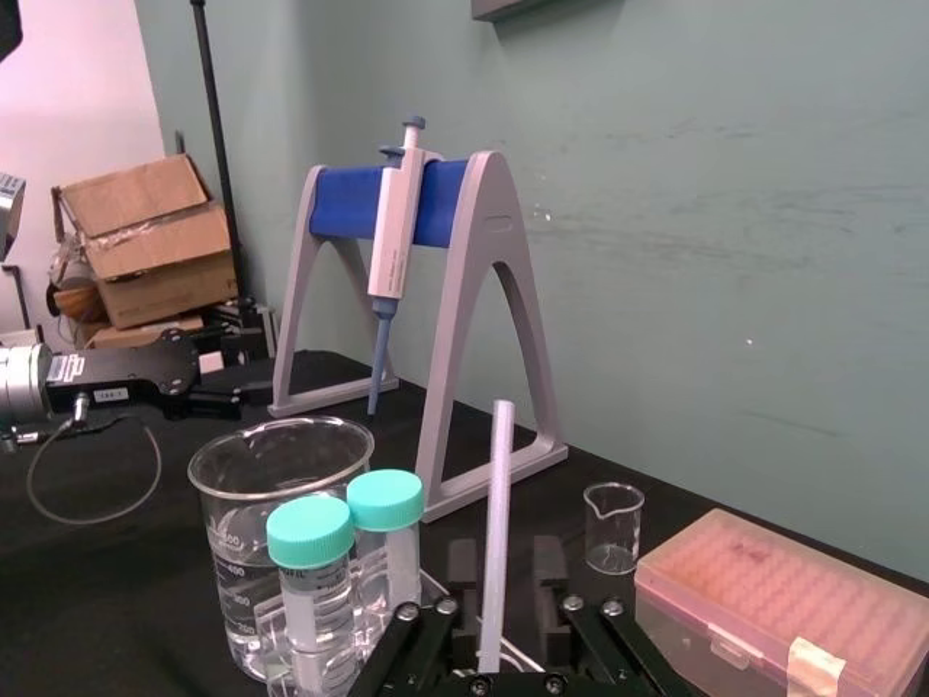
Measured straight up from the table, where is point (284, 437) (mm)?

Roughly 108 mm.

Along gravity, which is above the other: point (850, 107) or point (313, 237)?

Point (850, 107).

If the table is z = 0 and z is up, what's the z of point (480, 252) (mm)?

Roughly 201 mm.

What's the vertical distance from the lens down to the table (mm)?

Roughly 250 mm.

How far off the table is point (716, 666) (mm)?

Roughly 23 mm.

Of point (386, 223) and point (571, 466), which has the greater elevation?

Point (386, 223).

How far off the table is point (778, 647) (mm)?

Roughly 50 mm.

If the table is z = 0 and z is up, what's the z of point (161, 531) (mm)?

Roughly 0 mm.

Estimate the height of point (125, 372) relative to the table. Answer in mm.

Roughly 129 mm.

